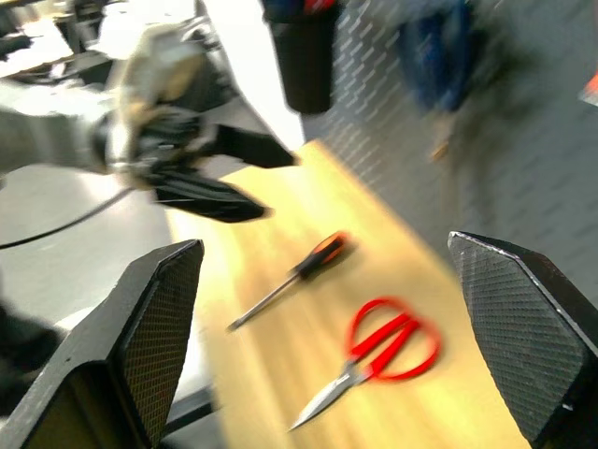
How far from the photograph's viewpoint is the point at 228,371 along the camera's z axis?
0.378 meters

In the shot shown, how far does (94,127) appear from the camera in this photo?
28.4cm

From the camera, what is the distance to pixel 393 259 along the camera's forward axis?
42.8 cm

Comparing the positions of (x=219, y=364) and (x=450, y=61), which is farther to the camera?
(x=219, y=364)

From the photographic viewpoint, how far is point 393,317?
0.377 meters

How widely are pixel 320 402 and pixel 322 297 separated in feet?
0.377

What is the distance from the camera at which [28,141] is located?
31.2cm

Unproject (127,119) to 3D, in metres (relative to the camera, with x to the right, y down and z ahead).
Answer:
(-0.107, -0.067, 0.243)

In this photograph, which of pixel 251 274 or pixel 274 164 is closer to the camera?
pixel 274 164

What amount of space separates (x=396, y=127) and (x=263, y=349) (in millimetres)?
286

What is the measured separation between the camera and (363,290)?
410 mm

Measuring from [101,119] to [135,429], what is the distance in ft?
0.893

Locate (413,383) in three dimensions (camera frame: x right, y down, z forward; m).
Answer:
(0.108, 0.142, 0.325)

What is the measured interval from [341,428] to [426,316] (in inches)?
5.32

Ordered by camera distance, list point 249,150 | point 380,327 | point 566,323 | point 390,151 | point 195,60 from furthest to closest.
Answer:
point 390,151 → point 380,327 → point 249,150 → point 195,60 → point 566,323

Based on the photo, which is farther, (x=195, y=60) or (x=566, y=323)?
(x=195, y=60)

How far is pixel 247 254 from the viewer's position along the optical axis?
491 millimetres

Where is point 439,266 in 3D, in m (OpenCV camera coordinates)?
(0.162, 0.048, 0.404)

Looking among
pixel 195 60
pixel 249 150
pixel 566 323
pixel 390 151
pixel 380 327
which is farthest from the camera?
pixel 390 151

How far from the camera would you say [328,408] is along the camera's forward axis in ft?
1.073

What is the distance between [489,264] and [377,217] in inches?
15.86

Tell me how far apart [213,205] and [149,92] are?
0.276ft

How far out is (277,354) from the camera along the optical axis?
37.8 cm
